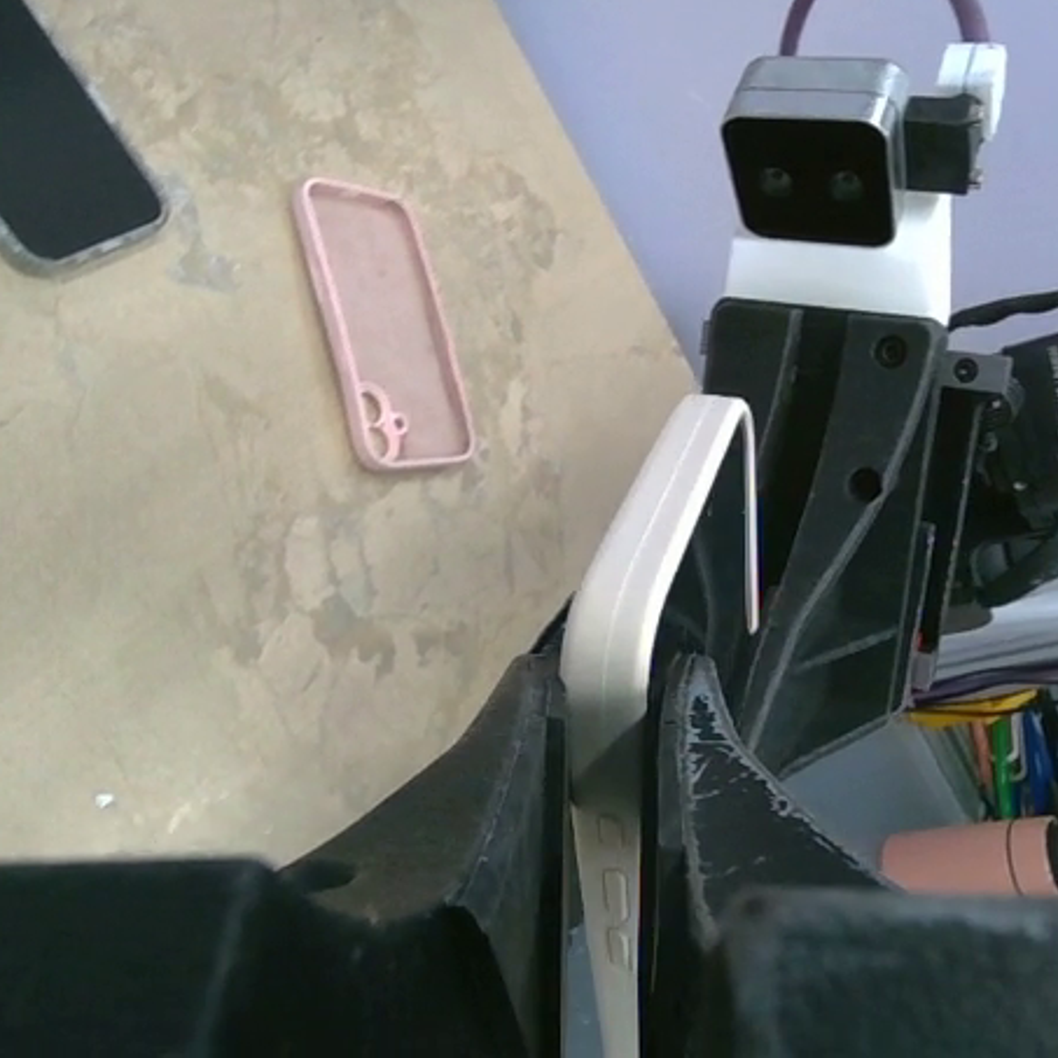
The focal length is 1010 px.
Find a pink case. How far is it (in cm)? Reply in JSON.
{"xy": [412, 433], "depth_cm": 52.0}
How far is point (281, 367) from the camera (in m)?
0.462
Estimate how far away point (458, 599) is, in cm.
51.7
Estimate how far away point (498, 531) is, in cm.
55.5
